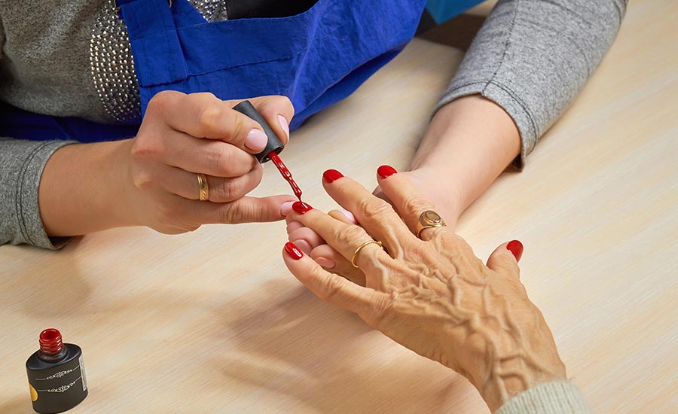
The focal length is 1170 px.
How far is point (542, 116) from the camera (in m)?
0.822
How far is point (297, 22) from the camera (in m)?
0.759
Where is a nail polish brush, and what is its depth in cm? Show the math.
Position in the image: (270, 145)
Edges: (244, 101), (300, 200)
Apparent size = sqrt((300 - 244)^2 + (200 - 101)^2) = 114 px
True size: about 6.5 cm
Depth = focal length * true size / apparent size = 1170 * 6.5 / 114 = 66.7 cm
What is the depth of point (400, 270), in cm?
66.9
